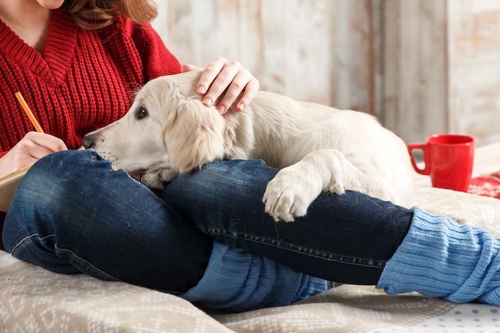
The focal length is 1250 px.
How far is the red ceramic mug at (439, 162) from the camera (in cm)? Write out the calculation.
Edge pixels: (407, 149), (474, 149)
True size ≈ 11.0 cm
Size in the image = 474 - 407 = 67 px
Distance from the camera = focal length × true size / size in the image = 1250 × 11.0 / 67 = 205.2 cm
